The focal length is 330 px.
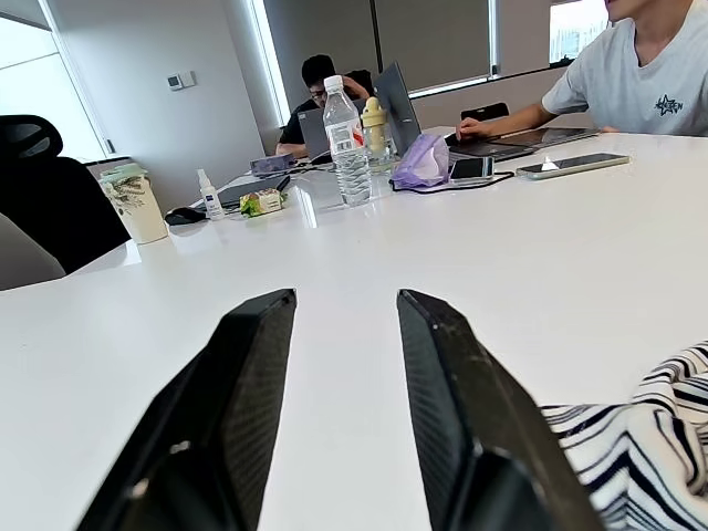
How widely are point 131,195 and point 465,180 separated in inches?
27.08

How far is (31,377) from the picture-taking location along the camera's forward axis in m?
0.314

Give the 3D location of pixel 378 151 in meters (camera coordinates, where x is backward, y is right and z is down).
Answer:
(-0.961, 0.062, -0.383)

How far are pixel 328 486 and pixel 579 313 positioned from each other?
0.677 feet

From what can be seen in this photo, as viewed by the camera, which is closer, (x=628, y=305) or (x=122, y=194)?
(x=628, y=305)

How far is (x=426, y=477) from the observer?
71 mm

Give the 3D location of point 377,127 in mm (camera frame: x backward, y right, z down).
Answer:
(-940, 57, -440)

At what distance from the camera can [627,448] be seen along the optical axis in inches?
4.66

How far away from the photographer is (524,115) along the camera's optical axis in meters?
1.134

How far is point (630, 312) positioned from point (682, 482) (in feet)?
0.537

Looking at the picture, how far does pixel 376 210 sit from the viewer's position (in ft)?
2.038

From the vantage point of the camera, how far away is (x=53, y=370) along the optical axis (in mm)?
318

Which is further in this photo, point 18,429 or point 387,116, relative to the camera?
point 387,116

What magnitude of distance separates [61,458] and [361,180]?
0.583 meters

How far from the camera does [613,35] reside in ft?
2.788

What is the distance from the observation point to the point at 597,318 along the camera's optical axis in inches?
9.24

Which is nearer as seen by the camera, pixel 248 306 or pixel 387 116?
pixel 248 306

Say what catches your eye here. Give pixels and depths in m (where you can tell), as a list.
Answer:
- small spray bottle (205,191): 0.818 m
- water bottle (347,141)
- striped cloth (635,441): 0.118 m
- paper cup (134,200): 0.709 m
